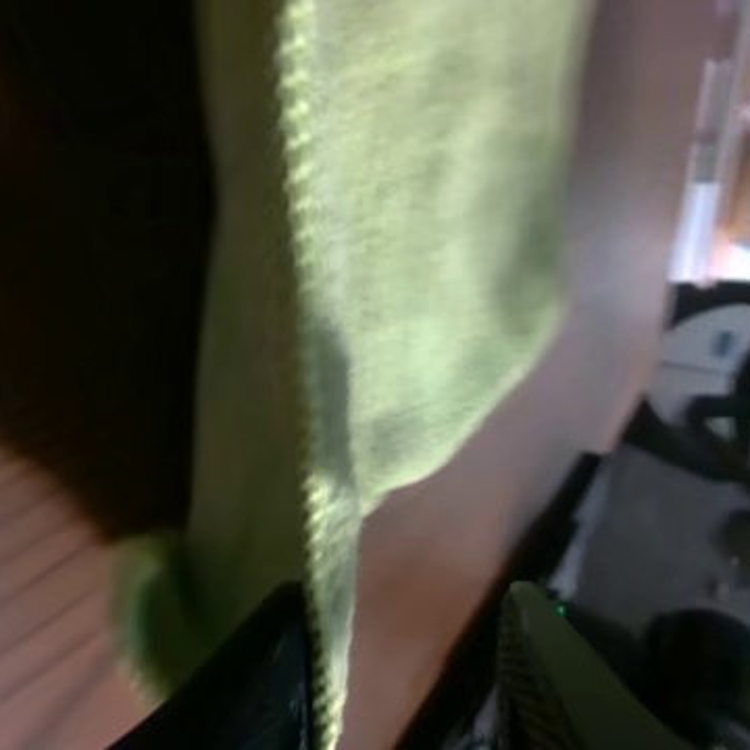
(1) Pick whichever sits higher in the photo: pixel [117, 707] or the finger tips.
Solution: the finger tips
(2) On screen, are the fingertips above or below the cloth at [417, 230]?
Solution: below
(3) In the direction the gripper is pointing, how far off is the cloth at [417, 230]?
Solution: about 6.2 in
